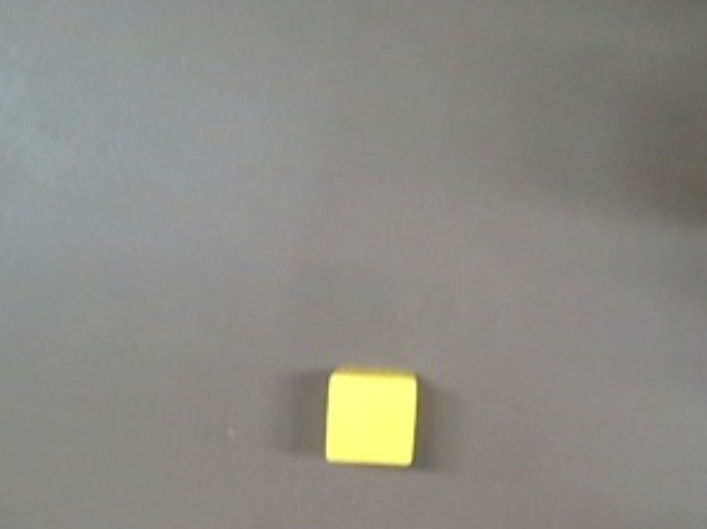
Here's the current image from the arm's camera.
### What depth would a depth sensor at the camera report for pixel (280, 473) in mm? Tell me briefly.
564 millimetres.

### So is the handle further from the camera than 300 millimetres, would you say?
There isn't a handle in this view.

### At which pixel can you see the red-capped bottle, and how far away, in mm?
The camera can't see the red-capped bottle from here.

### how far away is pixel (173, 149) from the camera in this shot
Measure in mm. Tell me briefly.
The camera is 573 millimetres from pixel (173, 149).

